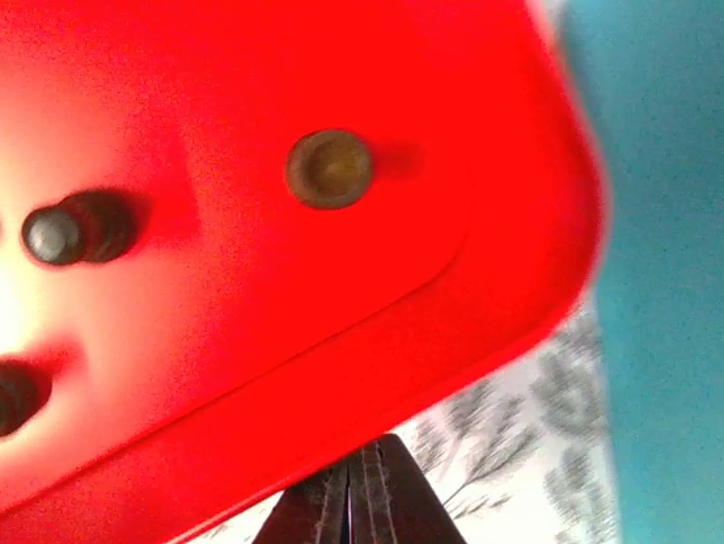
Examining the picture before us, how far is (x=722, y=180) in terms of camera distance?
9.1 centimetres

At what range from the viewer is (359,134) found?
4.85 inches

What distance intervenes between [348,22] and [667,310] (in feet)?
0.290

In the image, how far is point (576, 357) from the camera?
0.469 ft

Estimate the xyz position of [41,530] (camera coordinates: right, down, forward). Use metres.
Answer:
(-0.066, 0.053, 0.114)

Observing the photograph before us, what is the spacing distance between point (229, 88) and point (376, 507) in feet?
0.296

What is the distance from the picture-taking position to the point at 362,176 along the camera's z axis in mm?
112

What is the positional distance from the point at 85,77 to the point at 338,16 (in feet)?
0.180

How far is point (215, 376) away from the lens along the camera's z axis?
127 millimetres

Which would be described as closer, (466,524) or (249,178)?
(249,178)

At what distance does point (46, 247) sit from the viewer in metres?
0.106

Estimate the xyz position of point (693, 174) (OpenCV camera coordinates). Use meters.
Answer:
(0.057, -0.017, 0.098)

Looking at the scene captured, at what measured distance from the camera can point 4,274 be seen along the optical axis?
11.9 centimetres

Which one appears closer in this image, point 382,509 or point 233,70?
point 382,509

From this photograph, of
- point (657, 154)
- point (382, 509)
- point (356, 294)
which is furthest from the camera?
point (356, 294)

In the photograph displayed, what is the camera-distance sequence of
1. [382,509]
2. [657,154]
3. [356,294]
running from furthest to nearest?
1. [356,294]
2. [657,154]
3. [382,509]

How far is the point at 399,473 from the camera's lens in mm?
75

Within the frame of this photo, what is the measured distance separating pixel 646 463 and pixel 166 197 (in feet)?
0.412

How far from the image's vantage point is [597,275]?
5.38 inches

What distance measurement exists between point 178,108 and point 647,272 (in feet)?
0.342

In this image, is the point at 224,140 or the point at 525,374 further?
the point at 525,374

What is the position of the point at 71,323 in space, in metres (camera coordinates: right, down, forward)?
(-0.064, 0.011, 0.122)

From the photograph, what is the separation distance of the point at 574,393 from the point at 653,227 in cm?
5.2
